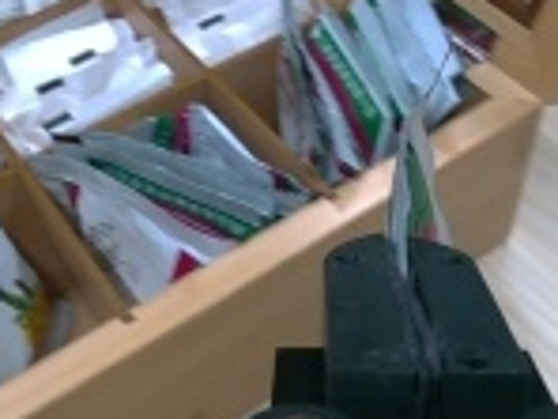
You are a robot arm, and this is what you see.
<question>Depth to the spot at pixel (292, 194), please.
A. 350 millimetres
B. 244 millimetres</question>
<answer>B</answer>
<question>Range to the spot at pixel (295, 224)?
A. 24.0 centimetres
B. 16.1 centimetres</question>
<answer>A</answer>
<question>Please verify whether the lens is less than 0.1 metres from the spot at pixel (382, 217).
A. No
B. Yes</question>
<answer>A</answer>
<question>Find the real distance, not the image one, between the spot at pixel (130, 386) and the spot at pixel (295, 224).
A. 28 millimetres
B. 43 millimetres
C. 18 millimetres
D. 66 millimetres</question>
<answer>D</answer>
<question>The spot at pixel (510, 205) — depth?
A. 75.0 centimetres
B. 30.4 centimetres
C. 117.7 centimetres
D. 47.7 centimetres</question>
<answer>B</answer>
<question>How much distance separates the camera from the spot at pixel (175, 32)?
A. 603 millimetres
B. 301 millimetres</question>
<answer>B</answer>
